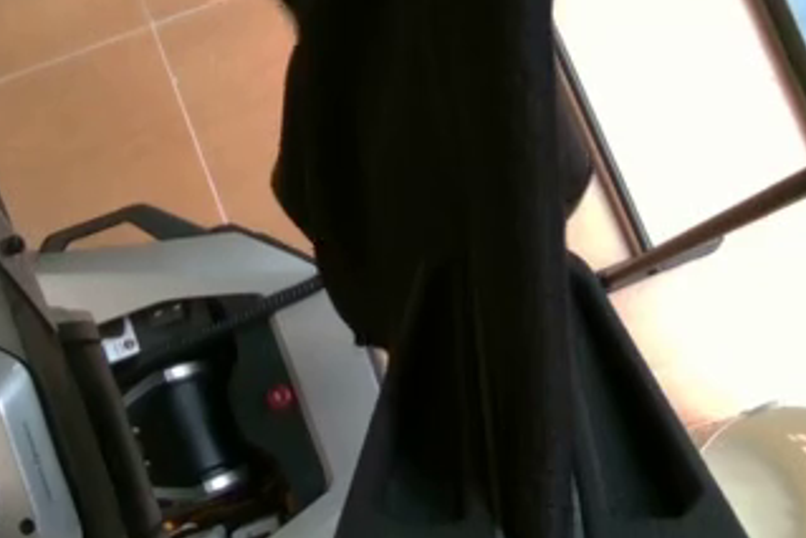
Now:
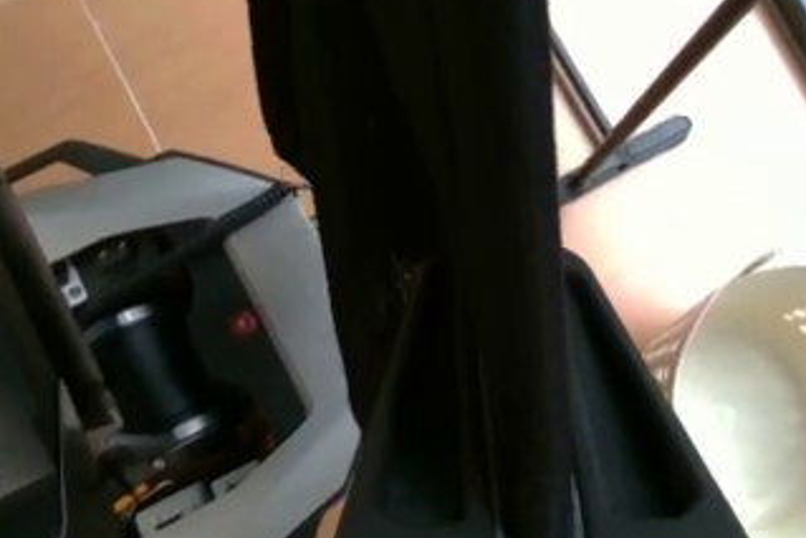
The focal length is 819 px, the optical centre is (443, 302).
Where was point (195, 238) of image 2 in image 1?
[245, 312]
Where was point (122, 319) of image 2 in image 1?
[169, 375]
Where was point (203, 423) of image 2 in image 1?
[231, 478]
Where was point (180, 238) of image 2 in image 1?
[231, 310]
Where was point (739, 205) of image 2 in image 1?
[760, 319]
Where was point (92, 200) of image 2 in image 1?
[154, 264]
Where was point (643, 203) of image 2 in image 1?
[668, 306]
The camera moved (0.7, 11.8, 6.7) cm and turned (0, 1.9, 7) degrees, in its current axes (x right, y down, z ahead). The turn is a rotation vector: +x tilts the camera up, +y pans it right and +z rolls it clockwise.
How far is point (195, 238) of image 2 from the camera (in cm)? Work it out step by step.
Match in image 1: (245, 312)
Lens distortion: small
Corrected for the turn = (245, 312) rotated by (0, -1.9, -7) degrees = (219, 338)
Disparity in y = 338 − 238 = 100 px
Pixels from centre = 338 − 302 = 36 px
Depth = (focal length × move down − pixels from centre × move ahead) / disparity = (819 × 11.8 − 36 × 6.7) / 100 = (9664.2 − 241.2) / 100 = 9423 / 100 = 94.2 cm
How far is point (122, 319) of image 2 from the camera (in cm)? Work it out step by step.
Match in image 1: (169, 375)
Lens distortion: small
Corrected for the turn = (169, 375) rotated by (0, -1.9, -7) degrees = (150, 411)
Disparity in y = 411 − 319 = 92 px
Pixels from centre = 411 − 302 = 109 px
Depth = (focal length × move down − pixels from centre × move ahead) / disparity = (819 × 11.8 − 109 × 6.7) / 92 = (9664.2 − 730.3) / 92 = 8933.9 / 92 = 97.1 cm
